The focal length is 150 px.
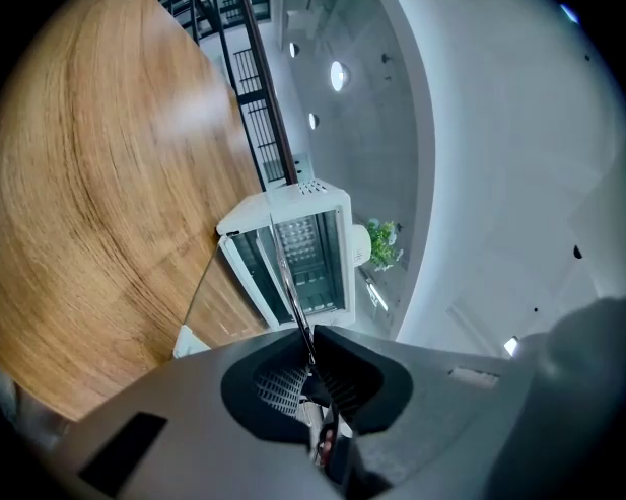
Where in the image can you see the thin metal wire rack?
(289, 288)

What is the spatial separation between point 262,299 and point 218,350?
0.317m

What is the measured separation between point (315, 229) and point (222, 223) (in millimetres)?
351

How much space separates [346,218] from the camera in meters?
0.282

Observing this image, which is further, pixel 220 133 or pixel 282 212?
pixel 220 133

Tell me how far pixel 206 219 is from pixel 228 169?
0.202 metres

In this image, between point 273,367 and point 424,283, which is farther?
point 424,283

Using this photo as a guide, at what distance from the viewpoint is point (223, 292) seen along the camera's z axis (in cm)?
26.4

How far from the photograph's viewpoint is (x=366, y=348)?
0.067m

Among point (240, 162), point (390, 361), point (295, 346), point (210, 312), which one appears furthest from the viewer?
point (240, 162)

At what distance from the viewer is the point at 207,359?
55 mm

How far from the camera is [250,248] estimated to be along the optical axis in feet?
1.066

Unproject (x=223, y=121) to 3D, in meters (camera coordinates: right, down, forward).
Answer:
(-0.262, -0.380, 0.333)

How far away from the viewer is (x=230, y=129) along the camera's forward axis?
38.3cm

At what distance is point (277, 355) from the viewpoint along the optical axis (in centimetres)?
7.0

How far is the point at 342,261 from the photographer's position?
34.1 cm

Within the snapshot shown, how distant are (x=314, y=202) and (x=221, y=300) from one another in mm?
245

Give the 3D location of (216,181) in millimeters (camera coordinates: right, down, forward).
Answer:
(-217, -156, 296)
